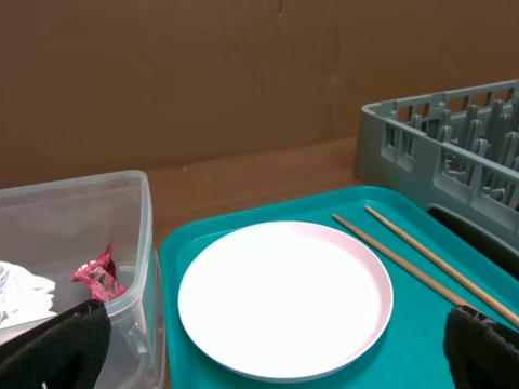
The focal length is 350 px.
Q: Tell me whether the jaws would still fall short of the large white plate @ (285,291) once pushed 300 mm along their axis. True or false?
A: false
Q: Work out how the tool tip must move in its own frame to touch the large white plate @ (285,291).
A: 7 mm right, then 150 mm down, then 182 mm forward
